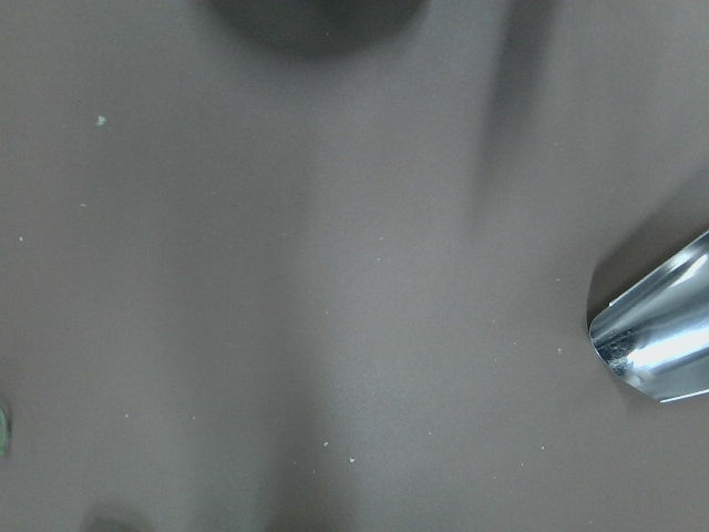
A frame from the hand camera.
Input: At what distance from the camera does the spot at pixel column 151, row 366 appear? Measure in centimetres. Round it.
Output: around 31 centimetres
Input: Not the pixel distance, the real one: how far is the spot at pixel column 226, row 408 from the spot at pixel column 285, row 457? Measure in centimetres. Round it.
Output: around 5 centimetres
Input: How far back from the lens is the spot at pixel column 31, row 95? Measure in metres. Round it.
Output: around 0.29 metres
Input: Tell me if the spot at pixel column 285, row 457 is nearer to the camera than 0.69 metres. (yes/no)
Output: yes
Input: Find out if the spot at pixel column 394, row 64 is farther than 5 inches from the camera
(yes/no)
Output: yes
